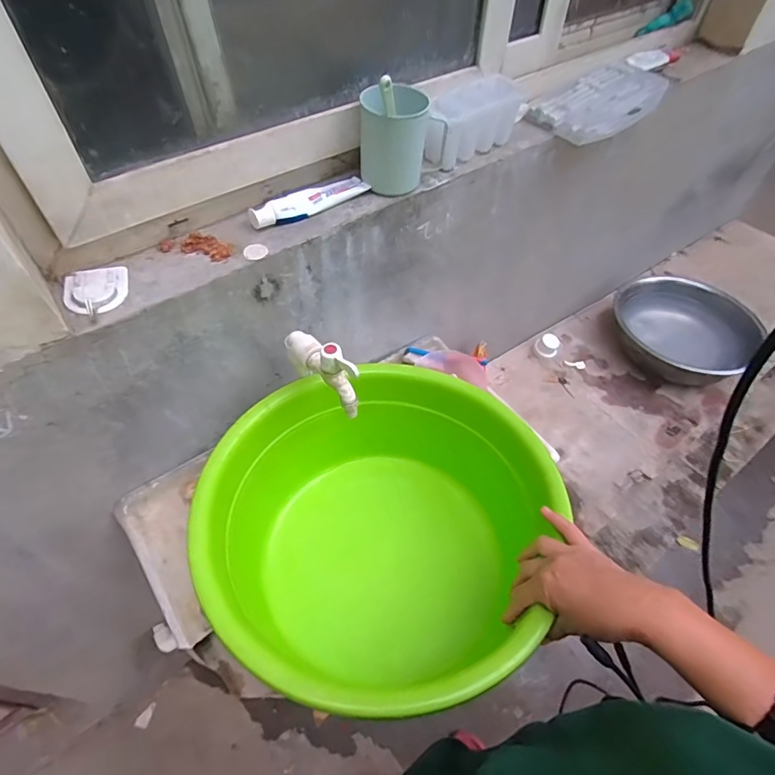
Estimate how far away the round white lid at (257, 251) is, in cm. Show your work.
Edges: (242, 254), (268, 250)
True span ≈ 3.1 cm
Span in pixels = √((268 − 242)² + (254 − 250)²) = 26 px
Focal length ≈ 480 px
Distance = focal length × true span ÷ span in pixels = 480 × 3.1 ÷ 26 = 57.2 cm
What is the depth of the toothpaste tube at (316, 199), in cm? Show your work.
Edges: (250, 222), (366, 183)
True span ≈ 15.7 cm
Span in pixels = √((366 − 250)² + (222 − 183)²) = 122 px
Distance = focal length × true span ÷ span in pixels = 480 × 15.7 ÷ 122 = 61.8 cm
